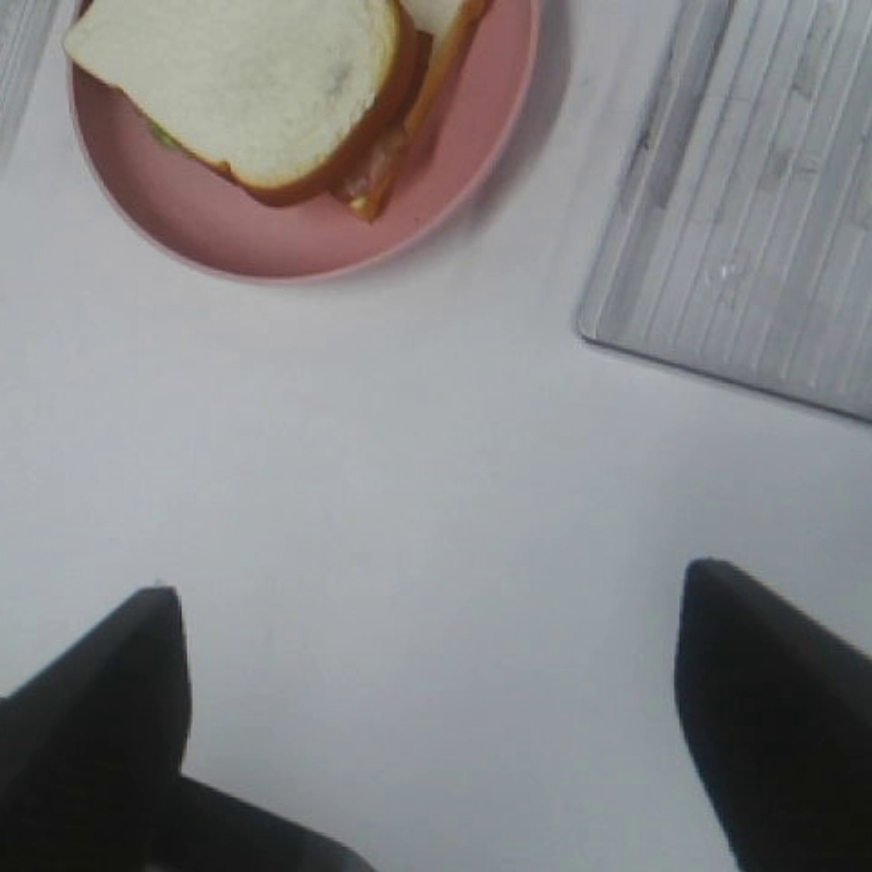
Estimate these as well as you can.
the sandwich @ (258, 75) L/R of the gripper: Left
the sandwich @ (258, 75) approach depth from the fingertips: 275 millimeters
